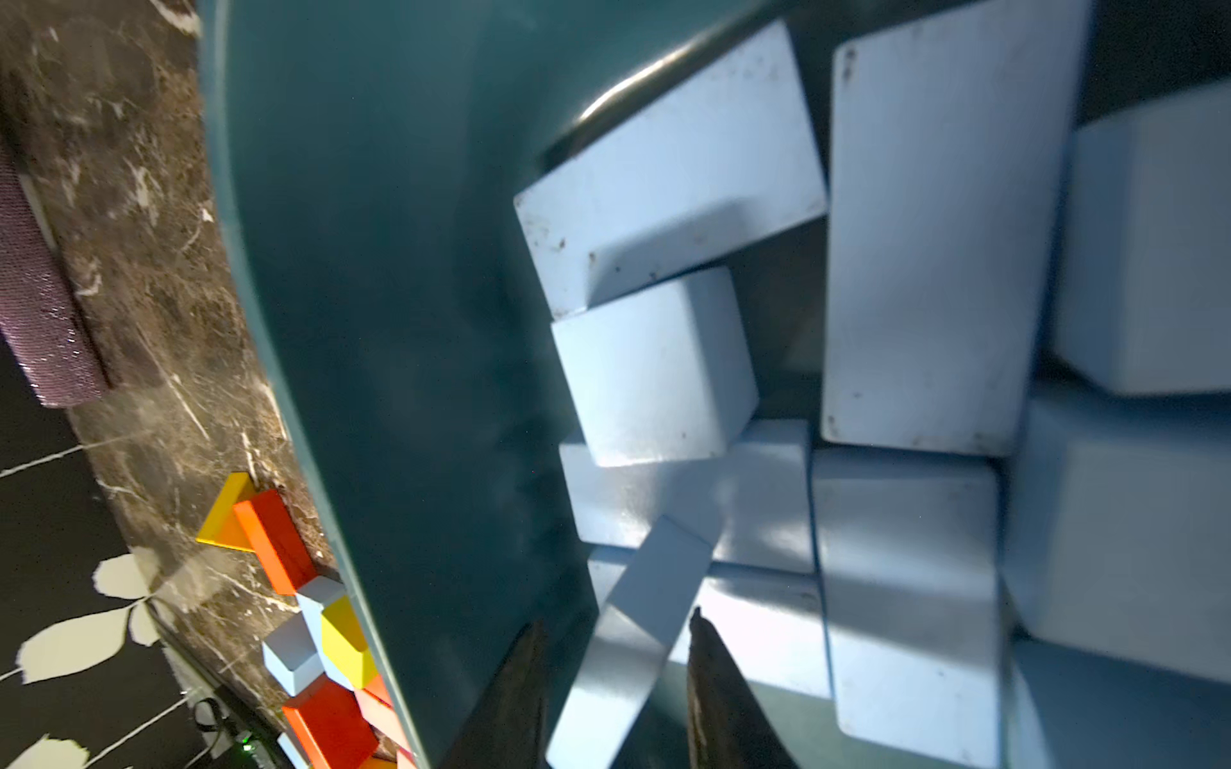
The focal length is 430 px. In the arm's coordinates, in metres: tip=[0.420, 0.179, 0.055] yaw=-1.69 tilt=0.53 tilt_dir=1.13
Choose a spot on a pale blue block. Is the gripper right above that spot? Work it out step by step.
Pale blue block: at (904, 508)
Going straight down, the gripper lands at: (612, 641)
Gap right in the picture ~ 0.050 m
Gap up in the picture ~ 0.035 m
Picture right, in the arm's axes = (cos(yaw), sin(yaw)) = (cos(-1.69), sin(-1.69)) = (-0.119, -0.993)
Picture up, in the arm's axes = (-sin(yaw), cos(yaw)) = (0.993, -0.119)
Move = gap right * picture right + gap up * picture up = 0.050 * (-0.119, -0.993) + 0.035 * (0.993, -0.119) = (0.029, -0.054) m
New position = tip + move = (0.420, 0.179) + (0.029, -0.054) = (0.449, 0.125) m
Distance to move = sqrt(0.029**2 + (-0.054)**2) = 0.061 m
Lined up (within 0.02 m)? 0.061 >= 0.02, so no
